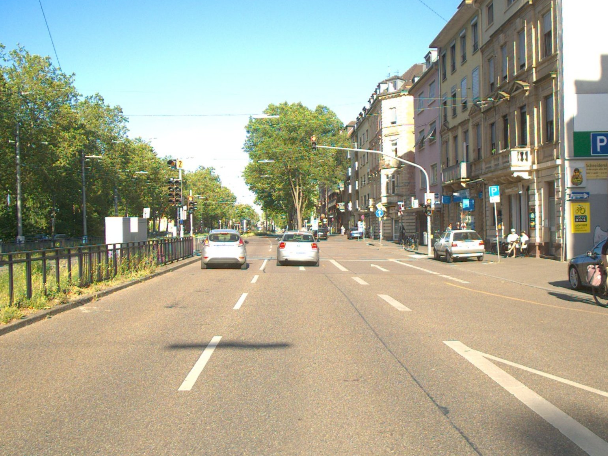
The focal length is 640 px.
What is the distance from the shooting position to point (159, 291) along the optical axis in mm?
15224

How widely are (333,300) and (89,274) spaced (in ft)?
18.8

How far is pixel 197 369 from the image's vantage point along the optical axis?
22.7ft

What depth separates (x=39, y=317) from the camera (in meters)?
10.3

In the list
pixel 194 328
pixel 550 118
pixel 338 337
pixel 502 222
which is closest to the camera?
pixel 338 337

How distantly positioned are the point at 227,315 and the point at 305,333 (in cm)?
230

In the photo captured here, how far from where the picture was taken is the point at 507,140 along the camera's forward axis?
110 ft

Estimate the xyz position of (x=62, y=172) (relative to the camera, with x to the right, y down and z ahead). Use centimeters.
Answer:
(-2683, -584, 7083)

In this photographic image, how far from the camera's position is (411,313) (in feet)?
38.6

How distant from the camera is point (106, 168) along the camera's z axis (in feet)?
263

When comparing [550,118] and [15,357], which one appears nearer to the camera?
[15,357]

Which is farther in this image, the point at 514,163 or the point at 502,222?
the point at 502,222

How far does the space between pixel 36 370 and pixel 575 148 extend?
24.8m

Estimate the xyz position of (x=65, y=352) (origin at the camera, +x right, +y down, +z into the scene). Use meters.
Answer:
(-2.96, 1.47, 7.92)

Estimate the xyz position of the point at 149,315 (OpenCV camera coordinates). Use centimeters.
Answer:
(-271, 146, 1119)

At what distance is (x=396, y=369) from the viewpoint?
7.14 m

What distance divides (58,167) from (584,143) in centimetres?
4947

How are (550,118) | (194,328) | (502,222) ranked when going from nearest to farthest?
1. (194,328)
2. (550,118)
3. (502,222)

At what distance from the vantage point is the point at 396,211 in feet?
233

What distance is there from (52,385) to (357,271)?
17.4 meters

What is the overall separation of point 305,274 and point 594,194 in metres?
13.8

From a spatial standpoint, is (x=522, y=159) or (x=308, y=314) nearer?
(x=308, y=314)

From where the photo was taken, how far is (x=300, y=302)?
522 inches
